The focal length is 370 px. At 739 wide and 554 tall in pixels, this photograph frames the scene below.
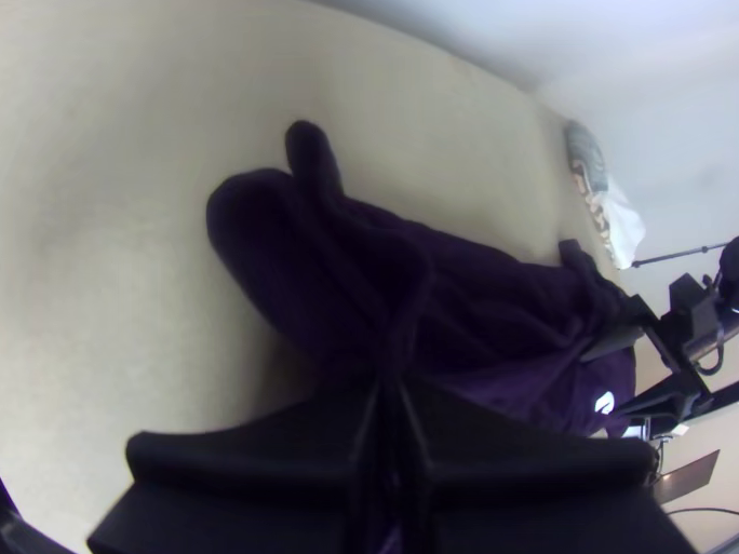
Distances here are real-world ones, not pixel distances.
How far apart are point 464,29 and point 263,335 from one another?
2.224ft

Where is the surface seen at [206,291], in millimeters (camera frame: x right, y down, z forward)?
(-58, 5, 124)

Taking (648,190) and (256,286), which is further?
(648,190)

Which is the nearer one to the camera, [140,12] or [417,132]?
[140,12]

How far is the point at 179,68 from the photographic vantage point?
12.6cm

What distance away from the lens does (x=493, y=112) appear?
0.355 m

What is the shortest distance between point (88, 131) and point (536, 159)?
0.466 m

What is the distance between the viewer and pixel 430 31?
0.553 metres

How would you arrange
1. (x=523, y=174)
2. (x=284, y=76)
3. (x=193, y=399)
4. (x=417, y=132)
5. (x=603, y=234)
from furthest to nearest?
(x=603, y=234) > (x=523, y=174) > (x=417, y=132) > (x=284, y=76) > (x=193, y=399)

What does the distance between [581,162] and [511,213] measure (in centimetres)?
37.6

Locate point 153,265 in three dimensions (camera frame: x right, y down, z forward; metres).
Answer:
(-0.073, -0.004, 0.111)

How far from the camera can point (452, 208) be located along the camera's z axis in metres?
0.249

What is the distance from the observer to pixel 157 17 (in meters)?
0.118

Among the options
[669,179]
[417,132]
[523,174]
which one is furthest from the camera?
[669,179]

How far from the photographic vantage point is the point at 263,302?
0.129 metres

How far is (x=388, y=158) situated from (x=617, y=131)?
1217 millimetres

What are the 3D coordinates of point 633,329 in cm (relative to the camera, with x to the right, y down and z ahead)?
(28.4, 5.6, 32.6)

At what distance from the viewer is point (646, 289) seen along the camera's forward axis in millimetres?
1252

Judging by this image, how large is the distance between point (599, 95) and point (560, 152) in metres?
0.670

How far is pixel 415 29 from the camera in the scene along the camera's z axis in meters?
0.534

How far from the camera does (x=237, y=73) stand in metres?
0.147

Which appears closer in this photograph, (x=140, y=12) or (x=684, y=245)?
(x=140, y=12)

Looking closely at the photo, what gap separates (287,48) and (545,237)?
33.1 centimetres
